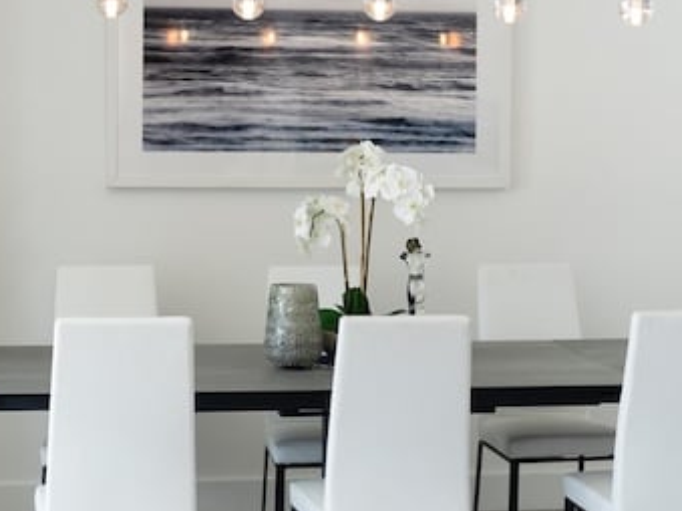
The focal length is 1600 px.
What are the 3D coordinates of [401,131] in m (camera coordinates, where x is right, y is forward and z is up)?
(0.22, 5.84, 0.45)

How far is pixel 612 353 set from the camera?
16.0 feet

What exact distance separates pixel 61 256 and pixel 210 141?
26.4 inches

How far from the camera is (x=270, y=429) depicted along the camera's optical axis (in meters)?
5.15

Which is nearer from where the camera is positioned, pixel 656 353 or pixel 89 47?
pixel 656 353

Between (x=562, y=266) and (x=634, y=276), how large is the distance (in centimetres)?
58

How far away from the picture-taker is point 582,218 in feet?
19.7

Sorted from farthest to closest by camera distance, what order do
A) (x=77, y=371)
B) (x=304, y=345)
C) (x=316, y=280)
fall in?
1. (x=316, y=280)
2. (x=304, y=345)
3. (x=77, y=371)

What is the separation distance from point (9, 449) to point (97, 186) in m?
1.00

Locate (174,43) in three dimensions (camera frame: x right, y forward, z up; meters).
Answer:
(-0.60, 5.68, 0.76)

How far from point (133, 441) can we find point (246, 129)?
2.17m

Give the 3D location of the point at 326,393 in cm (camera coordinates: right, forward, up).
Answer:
(-4, 413, -35)

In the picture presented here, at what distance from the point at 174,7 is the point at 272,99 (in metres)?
0.48

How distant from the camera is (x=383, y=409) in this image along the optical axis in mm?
3893

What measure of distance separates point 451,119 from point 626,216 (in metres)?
0.77

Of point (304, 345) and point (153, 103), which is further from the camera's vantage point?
point (153, 103)

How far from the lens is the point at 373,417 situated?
389cm

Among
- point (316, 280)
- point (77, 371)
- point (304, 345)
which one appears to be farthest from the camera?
point (316, 280)

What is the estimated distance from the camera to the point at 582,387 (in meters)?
4.25

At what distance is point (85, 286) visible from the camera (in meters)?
5.33

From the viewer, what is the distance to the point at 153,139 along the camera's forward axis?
5691 mm

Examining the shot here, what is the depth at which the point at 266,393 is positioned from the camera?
409 centimetres
